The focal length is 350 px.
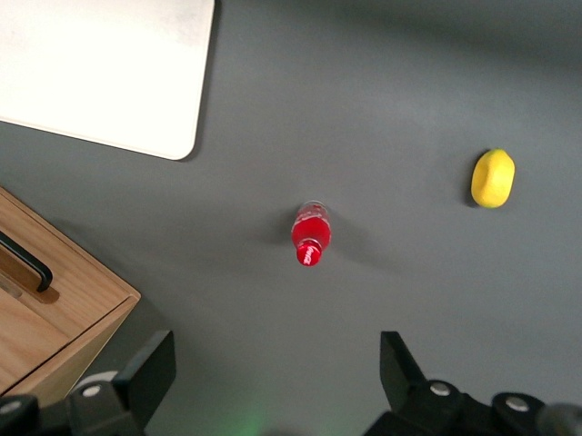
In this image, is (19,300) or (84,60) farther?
(84,60)

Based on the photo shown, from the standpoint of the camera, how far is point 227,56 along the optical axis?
52.7cm

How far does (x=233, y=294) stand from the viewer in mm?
620

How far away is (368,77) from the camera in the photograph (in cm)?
51.9

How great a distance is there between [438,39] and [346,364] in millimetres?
553

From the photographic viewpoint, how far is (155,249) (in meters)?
0.612

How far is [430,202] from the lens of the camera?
21.83 inches

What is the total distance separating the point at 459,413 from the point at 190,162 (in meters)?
0.546

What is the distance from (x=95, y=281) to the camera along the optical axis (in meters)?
0.580

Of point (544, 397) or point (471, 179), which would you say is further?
point (544, 397)

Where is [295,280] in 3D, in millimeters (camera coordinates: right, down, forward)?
(0, 107, 604)

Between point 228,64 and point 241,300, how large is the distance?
0.390 m

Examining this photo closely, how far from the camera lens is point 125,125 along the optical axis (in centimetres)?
56.3

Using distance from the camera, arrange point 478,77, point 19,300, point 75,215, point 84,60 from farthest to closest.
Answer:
point 75,215 → point 84,60 → point 478,77 → point 19,300

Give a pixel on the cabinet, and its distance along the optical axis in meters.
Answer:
[55,309], 0.485 meters

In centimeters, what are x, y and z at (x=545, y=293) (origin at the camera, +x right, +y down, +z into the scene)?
(41.4, 12.5, 57.4)

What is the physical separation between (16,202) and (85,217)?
11.8cm

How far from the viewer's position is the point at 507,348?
1.975 feet
